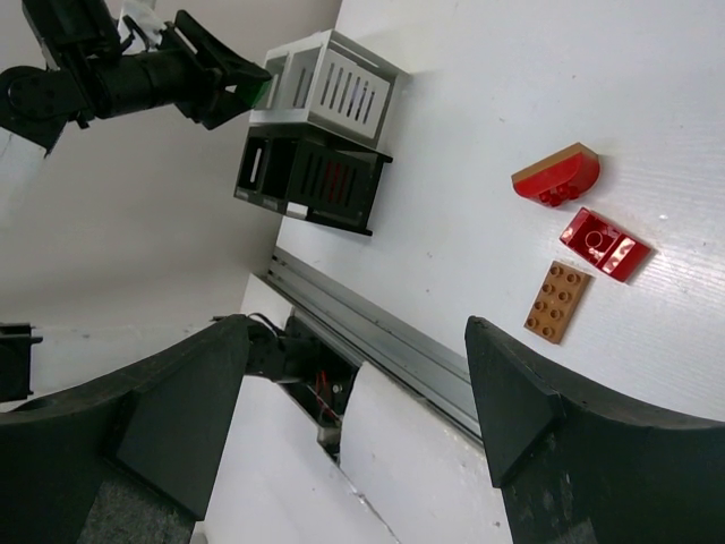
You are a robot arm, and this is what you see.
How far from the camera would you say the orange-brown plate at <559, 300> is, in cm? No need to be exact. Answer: 36 centimeters
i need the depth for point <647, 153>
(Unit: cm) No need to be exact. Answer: 33 centimeters
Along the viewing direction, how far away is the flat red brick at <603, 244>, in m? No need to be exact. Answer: 0.33 meters
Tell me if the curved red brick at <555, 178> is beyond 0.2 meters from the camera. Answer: yes
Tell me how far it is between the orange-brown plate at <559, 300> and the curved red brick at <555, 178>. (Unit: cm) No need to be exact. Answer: 10 centimeters
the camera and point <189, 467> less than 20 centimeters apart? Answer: yes
